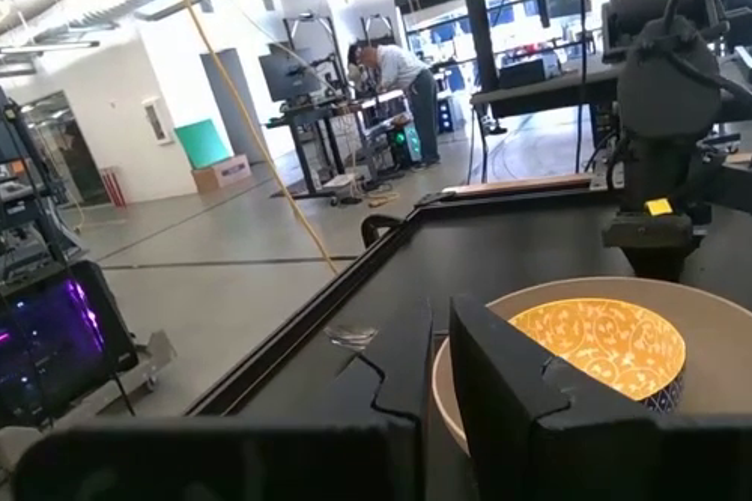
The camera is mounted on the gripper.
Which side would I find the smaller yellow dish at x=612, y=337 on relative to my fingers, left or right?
Right.

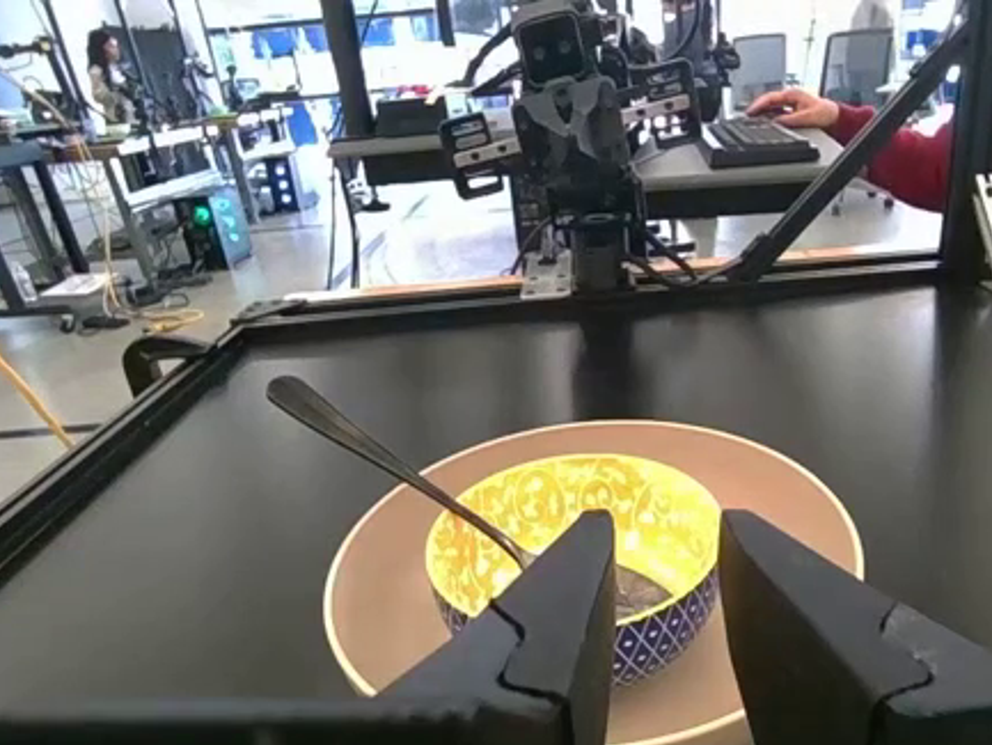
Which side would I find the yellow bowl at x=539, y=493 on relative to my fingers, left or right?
Left.

